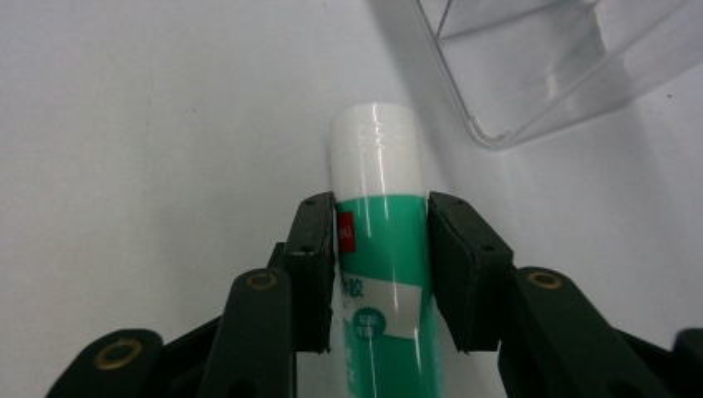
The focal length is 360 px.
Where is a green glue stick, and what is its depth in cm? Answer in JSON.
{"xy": [392, 340], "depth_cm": 7.3}
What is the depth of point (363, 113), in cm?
9.6
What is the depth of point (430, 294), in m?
0.078
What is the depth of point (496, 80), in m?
0.124
